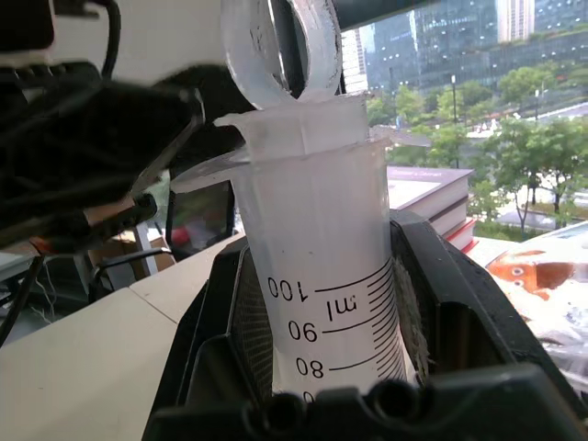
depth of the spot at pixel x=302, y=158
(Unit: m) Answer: The depth is 0.070 m.
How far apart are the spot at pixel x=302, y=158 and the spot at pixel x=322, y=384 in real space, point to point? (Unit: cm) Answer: The distance is about 5.3 cm.
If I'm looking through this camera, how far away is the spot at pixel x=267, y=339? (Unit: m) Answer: Estimated at 0.083 m.
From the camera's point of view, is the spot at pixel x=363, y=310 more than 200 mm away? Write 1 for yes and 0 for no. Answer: 0
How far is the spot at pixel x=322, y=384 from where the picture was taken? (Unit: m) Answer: About 0.085 m.
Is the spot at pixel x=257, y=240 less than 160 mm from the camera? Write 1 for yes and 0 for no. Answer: 1
